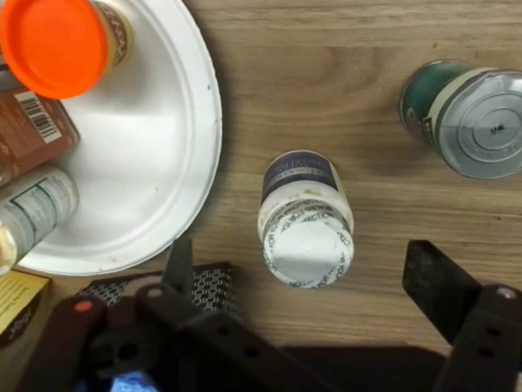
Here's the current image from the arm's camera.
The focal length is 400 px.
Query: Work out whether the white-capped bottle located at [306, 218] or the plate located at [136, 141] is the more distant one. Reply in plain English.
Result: In this photo, of the white-capped bottle located at [306, 218] and the plate located at [136, 141], the more distant one is the plate.
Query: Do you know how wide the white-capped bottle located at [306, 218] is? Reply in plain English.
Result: The span of the white-capped bottle located at [306, 218] from edge to edge is 4.3 centimeters.
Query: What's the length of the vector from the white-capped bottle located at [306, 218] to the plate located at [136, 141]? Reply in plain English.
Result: In the real scene, the white-capped bottle located at [306, 218] and the plate located at [136, 141] are separated by 13.5 centimeters, point to point.
